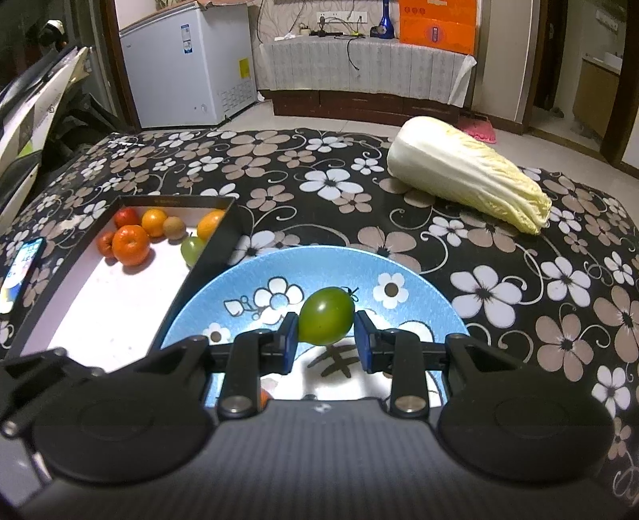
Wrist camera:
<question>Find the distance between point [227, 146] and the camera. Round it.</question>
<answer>47 cm.</answer>
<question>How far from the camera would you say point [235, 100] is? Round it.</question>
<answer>182 cm.</answer>
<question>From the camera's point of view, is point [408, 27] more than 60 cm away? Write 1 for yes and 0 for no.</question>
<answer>1</answer>
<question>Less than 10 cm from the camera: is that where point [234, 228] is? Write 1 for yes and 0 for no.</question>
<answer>0</answer>
